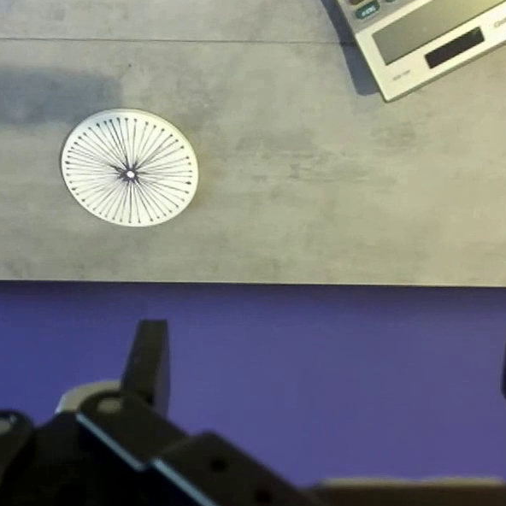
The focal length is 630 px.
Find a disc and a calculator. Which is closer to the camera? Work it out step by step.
Disc: at (126, 155), depth ≈ 46.9 cm
Calculator: at (434, 10), depth ≈ 37.9 cm
Comparison: 37.9 < 46.9
Closer to the camera: calculator
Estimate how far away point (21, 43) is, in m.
0.418
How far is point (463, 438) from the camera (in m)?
0.502
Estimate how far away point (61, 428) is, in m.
0.115
